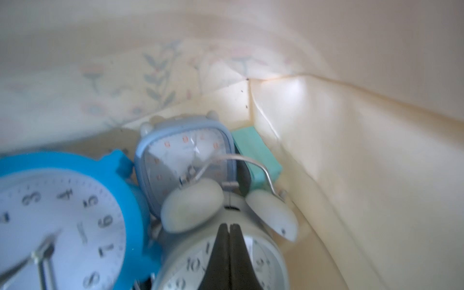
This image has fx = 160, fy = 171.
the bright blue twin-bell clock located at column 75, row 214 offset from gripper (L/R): 0.093 metres left
